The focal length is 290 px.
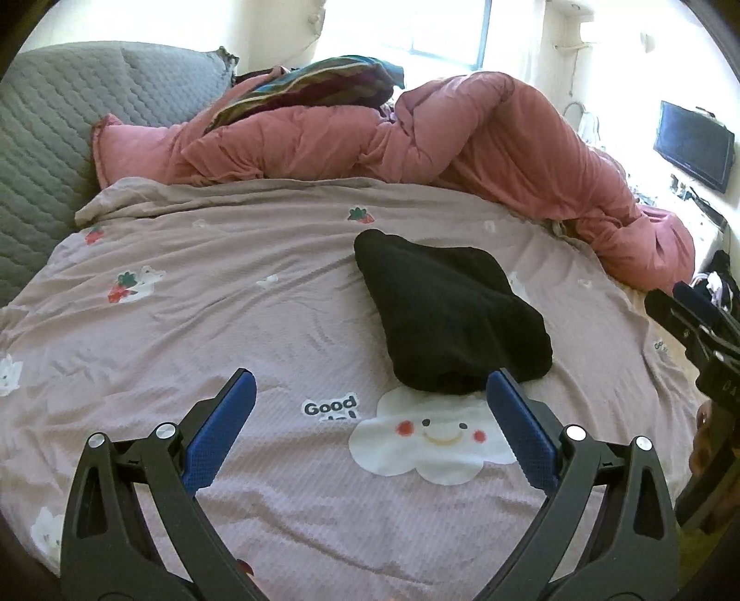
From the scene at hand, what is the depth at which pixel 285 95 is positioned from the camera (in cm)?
55.1

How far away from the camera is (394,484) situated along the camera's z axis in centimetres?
18.0

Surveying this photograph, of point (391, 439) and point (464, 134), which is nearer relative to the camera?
point (391, 439)

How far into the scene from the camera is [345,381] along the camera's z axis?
25.6 centimetres

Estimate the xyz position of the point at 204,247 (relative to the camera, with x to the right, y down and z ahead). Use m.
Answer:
(-0.259, -0.074, 0.390)

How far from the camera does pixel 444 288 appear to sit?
0.283m

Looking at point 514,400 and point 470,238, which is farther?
point 470,238

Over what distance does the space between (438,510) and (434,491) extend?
0.016 m

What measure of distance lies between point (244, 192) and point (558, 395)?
650mm

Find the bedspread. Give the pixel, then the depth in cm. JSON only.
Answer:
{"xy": [231, 301], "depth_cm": 32.9}

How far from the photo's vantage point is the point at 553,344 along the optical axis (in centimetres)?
32.5

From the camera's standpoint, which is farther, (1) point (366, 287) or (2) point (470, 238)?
(2) point (470, 238)

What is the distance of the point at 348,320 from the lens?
328 mm

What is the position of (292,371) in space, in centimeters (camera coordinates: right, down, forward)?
(-7.4, 7.3, 26.0)

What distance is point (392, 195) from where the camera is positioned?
0.598 meters

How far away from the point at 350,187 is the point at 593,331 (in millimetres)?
555

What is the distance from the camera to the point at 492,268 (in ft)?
1.171

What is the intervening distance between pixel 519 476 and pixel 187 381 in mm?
314
